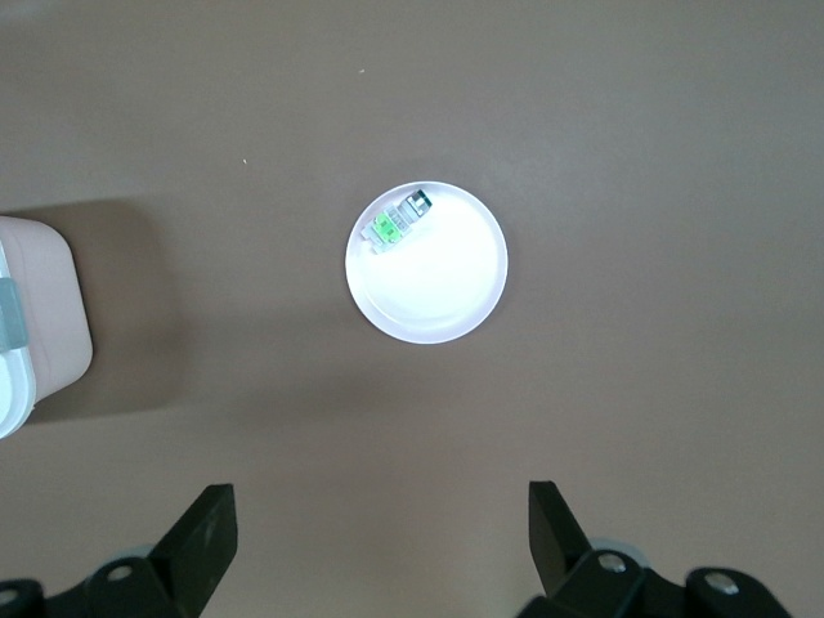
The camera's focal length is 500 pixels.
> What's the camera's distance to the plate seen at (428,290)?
23.1 inches
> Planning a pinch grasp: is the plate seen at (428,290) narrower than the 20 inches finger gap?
yes
